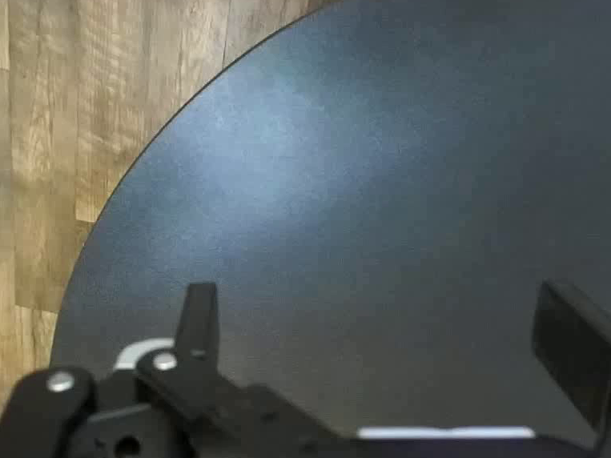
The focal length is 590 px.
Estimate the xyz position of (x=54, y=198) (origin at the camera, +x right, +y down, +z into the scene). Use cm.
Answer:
(-60.8, -7.5, 139.5)

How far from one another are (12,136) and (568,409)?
1.28 m

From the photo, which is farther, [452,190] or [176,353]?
[452,190]

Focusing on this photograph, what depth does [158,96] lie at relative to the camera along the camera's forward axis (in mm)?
1299

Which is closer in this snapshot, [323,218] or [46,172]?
[323,218]

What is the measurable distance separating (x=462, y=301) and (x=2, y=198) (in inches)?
49.32

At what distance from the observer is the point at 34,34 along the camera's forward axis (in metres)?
1.27

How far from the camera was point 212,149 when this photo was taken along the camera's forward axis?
1.613 feet

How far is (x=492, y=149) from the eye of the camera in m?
0.48

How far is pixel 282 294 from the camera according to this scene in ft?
1.74

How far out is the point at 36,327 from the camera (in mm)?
1521

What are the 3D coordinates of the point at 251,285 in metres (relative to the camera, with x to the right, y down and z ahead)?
(-0.050, 0.051, 0.528)

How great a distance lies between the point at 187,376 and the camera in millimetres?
109

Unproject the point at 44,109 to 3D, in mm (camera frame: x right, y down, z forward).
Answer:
(-597, -274, 1323)

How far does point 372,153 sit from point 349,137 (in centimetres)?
2.3

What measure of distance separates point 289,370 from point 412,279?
146 millimetres

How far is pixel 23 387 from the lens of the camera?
102mm

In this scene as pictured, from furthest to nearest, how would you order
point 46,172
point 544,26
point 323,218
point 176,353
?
point 46,172
point 323,218
point 544,26
point 176,353

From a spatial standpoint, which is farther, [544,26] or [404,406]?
[404,406]

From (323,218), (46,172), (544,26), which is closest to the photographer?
(544,26)

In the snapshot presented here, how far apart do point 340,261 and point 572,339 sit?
1.224ft

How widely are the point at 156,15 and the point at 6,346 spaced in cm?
96.8

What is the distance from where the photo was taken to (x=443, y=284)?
1.693ft
